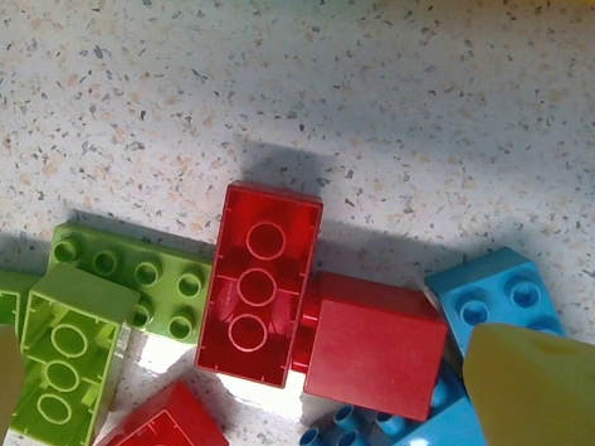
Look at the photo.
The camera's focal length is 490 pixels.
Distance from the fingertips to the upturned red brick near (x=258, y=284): seven centimetres.
